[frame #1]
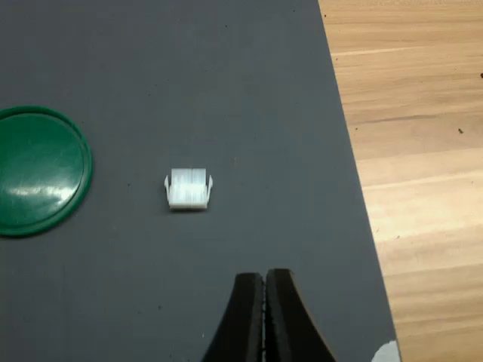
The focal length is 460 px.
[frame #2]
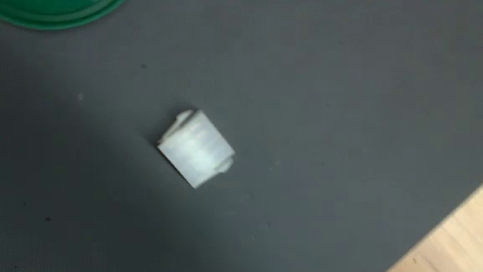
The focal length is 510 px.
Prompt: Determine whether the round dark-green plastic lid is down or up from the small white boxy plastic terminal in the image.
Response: Up.

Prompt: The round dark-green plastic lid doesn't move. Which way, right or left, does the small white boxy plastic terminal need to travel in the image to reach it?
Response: Left.

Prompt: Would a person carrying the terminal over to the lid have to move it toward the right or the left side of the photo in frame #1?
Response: Left.

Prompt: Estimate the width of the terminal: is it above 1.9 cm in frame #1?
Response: Yes.

